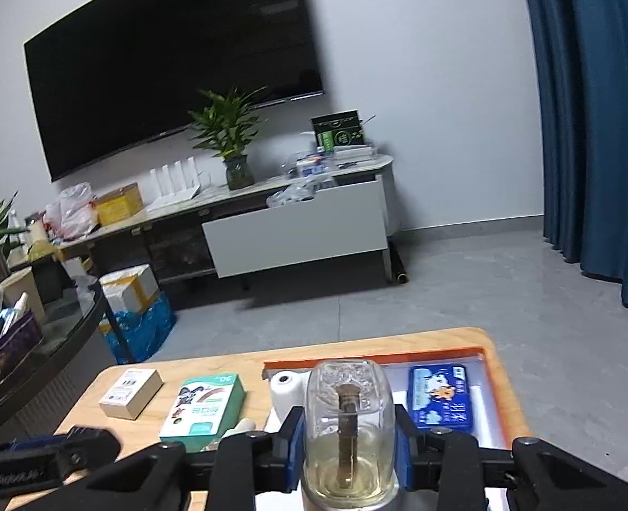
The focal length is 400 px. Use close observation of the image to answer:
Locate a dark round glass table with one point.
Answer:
(73, 335)

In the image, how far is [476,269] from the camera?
1.45 m

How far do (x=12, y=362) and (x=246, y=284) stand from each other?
120.3 centimetres

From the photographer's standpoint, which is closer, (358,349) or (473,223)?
(358,349)

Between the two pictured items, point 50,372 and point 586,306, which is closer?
point 50,372

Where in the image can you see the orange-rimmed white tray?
(375,359)

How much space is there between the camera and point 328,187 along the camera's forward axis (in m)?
1.32

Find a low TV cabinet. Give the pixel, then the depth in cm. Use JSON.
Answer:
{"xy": [299, 233], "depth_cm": 132.4}

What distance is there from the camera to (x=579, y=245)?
1.30m

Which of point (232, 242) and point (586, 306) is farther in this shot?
point (232, 242)

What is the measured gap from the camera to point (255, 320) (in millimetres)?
1421

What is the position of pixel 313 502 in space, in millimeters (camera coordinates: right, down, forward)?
(-1, 70, 100)

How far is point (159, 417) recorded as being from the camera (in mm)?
428

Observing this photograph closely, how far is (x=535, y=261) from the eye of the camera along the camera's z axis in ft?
4.62

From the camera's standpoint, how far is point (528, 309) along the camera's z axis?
1.12 m

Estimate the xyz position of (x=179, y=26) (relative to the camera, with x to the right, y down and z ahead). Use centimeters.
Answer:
(-57.3, -98.3, 143.0)

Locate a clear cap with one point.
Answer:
(348,416)

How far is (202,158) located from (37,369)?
4.299ft

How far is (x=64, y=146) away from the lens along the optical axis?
164.4cm

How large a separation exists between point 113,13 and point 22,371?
164.2 cm

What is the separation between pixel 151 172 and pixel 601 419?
183.3cm
